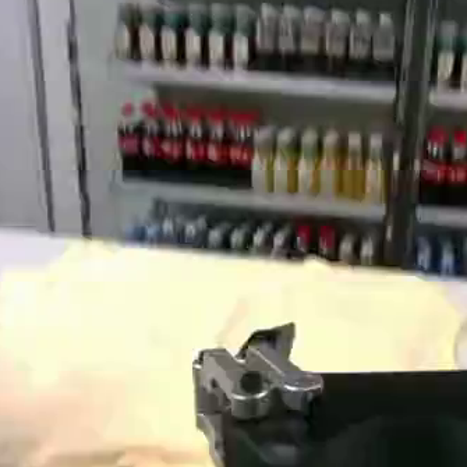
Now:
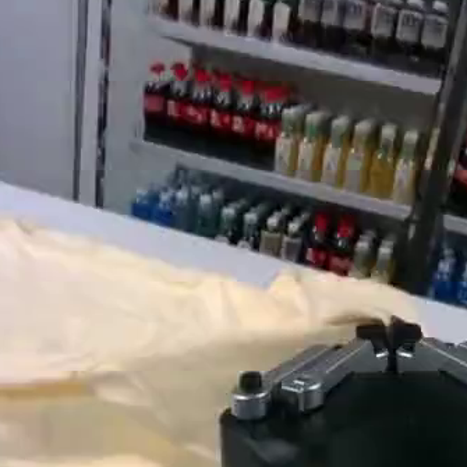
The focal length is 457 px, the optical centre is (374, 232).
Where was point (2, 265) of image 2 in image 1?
[58, 297]
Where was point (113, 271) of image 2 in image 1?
[151, 290]
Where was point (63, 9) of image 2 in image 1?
[16, 63]
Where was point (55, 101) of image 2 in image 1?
[20, 154]
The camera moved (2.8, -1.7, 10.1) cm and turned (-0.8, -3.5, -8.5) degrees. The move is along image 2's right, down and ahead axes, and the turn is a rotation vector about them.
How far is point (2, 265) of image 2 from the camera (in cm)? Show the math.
Match in image 1: (58, 297)
Lens distortion: too large to triangulate
Estimated depth ≈ 44.8 cm
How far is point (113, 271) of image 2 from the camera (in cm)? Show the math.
Match in image 1: (151, 290)
Lens distortion: small
Corrected for the turn = (151, 290) rotated by (0.8, 3.5, 8.5) degrees = (179, 251)
Parallax in x = 179 - 113 = 66 px
Pixels from centre = 179 - 374 = -195 px
Depth = (focal length × move right - pixels from centre × move ahead) / parallax = (457 × 2.8 - (-195) × 10.1) / 66 = (1279.6 - (-1969.5)) / 66 = 3249.1 / 66 = 49.2 cm
